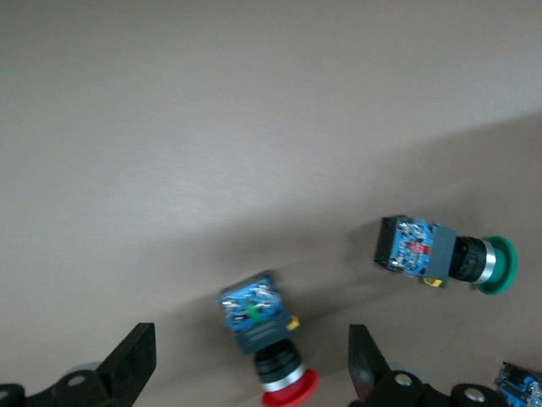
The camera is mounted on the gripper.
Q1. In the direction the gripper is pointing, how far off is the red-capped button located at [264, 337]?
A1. Around 0.032 m forward.

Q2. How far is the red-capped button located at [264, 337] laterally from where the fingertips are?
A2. For the red-capped button located at [264, 337]: 0.005 m right.

